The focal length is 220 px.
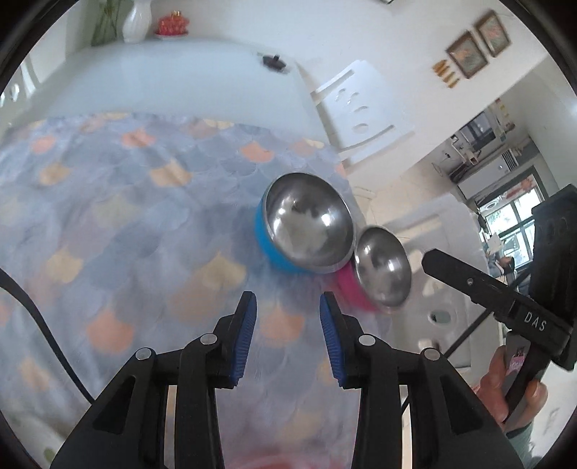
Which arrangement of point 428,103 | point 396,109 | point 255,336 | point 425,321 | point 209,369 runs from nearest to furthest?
point 209,369 < point 255,336 < point 425,321 < point 396,109 < point 428,103

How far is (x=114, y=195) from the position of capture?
205mm

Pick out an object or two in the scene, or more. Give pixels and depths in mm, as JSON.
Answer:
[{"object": "patterned tablecloth", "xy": [126, 217], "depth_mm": 205}]

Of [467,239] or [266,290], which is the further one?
[467,239]

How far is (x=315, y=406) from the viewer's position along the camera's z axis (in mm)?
215

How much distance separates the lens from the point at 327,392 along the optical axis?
0.229 meters

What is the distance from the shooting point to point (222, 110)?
34.5cm

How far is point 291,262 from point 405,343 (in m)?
0.326

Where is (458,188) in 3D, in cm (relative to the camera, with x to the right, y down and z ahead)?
(388.5, -117.4, 377.6)

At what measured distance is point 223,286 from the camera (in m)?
0.230

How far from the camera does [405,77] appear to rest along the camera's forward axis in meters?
0.684

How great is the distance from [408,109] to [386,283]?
41.23 inches

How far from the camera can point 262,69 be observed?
1.602ft

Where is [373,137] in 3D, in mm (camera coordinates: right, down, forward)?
(214, -253, 471)

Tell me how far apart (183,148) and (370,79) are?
550 mm

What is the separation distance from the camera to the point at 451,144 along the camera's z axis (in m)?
2.818

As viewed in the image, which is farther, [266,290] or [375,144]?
[375,144]

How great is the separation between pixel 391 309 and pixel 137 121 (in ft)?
1.511
